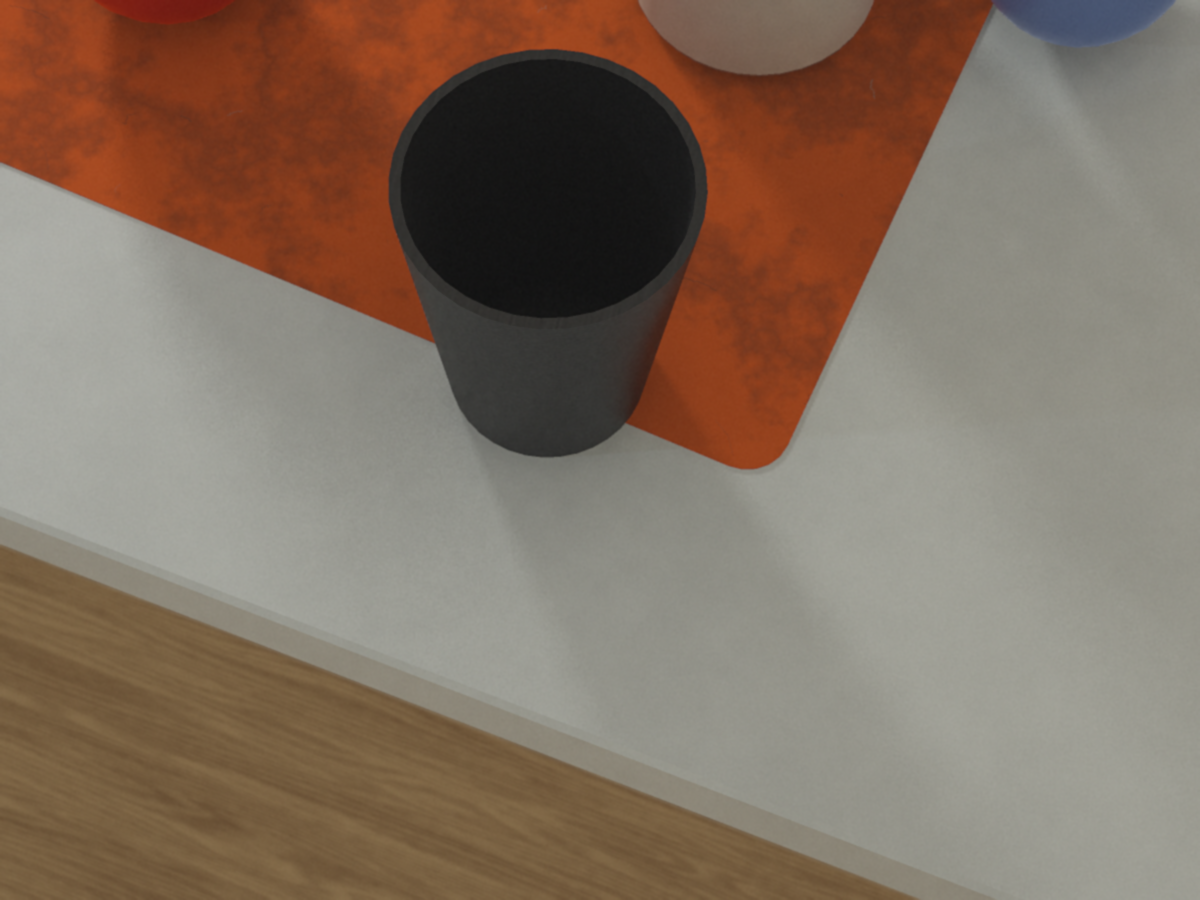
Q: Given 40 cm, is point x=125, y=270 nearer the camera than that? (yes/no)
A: no
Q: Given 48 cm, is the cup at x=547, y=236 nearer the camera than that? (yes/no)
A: no
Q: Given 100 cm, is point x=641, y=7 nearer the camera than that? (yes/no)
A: yes
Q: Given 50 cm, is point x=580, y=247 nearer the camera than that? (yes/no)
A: no
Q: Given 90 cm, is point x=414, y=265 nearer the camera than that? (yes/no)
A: yes
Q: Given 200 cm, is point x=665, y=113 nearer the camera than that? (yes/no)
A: yes
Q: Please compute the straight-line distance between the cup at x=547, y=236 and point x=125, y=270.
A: 12.4 cm
